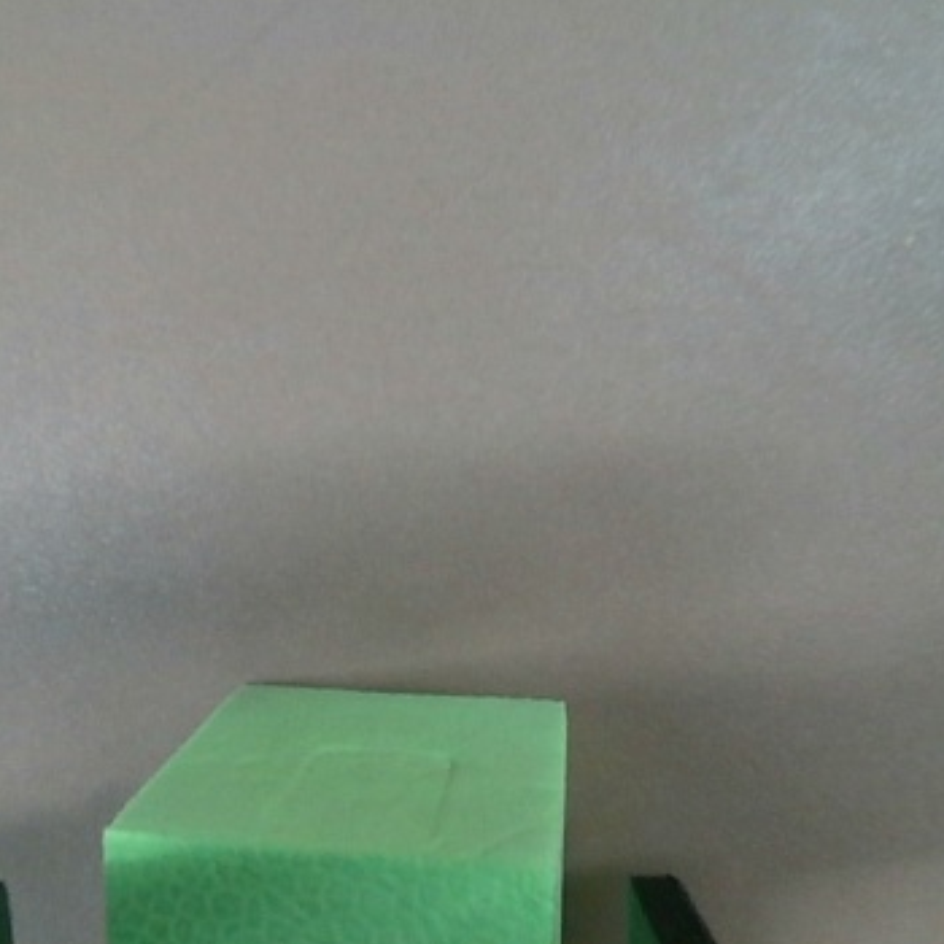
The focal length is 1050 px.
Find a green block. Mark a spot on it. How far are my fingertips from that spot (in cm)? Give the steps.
Where the fingertips would meet: at (323, 894), depth ~ 16.4 cm
Green block: at (335, 872), depth ~ 13.2 cm
Forward = object depth - fingertip depth = 13.2 - 16.4 = -3.2 cm
Right of the fingertips ~ 0.4 cm
Down from the fingertips ~ -1.4 cm
Total distance = sqrt(forward**2 + right**2 + down**2) = sqrt((-3.2)**2 + 0.4**2 + (-1.4)**2) = 3.5 cm
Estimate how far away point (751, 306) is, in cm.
16.8
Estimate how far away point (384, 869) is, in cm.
13.1
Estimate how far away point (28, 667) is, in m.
0.203
